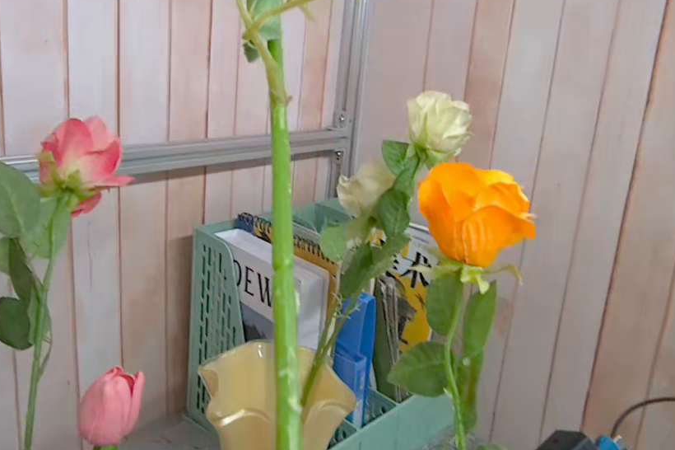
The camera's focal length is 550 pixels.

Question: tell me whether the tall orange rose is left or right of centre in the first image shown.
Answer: right

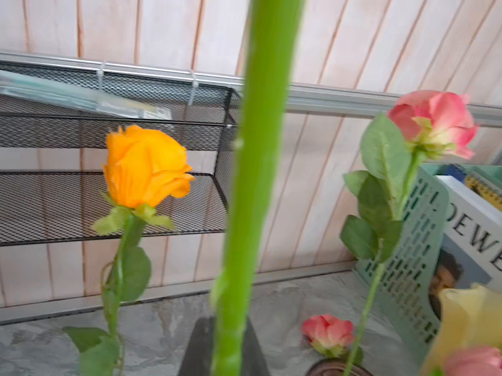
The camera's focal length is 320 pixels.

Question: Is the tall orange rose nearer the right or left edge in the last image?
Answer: left

